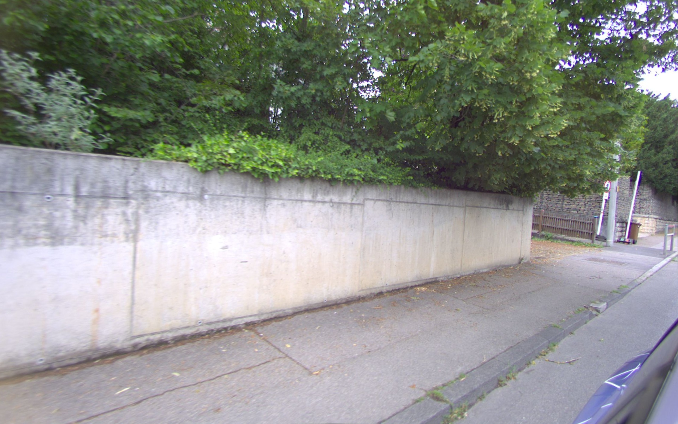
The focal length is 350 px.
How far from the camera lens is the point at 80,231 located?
106 inches

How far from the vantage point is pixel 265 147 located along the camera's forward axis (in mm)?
3847

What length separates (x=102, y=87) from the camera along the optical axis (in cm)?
303

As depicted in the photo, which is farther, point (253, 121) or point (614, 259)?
point (614, 259)

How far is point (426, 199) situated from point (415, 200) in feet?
0.82

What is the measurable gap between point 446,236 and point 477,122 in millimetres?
2509

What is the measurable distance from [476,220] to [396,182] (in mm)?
2601

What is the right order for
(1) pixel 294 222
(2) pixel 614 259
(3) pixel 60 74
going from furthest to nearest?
1. (2) pixel 614 259
2. (1) pixel 294 222
3. (3) pixel 60 74

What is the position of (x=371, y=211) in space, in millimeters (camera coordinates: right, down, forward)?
(510, 52, 4815)

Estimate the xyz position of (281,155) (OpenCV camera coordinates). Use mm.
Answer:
(-579, -547, 3831)

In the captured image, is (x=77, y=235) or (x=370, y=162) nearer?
(x=77, y=235)

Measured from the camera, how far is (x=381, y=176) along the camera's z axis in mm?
4775

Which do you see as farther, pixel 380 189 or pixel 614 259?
pixel 614 259

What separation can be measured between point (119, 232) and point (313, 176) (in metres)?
2.04

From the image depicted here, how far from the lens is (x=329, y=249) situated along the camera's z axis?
4309mm

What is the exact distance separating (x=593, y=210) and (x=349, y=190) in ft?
52.4

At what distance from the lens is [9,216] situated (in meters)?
2.42

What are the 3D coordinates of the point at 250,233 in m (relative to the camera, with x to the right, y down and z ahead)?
(-0.87, 0.25, 3.63)

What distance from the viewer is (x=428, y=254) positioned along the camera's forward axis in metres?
5.77

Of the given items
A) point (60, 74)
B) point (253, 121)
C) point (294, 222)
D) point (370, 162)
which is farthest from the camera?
point (253, 121)

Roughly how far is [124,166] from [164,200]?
40 centimetres

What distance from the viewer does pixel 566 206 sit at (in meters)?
16.7

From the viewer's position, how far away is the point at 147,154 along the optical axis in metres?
3.07
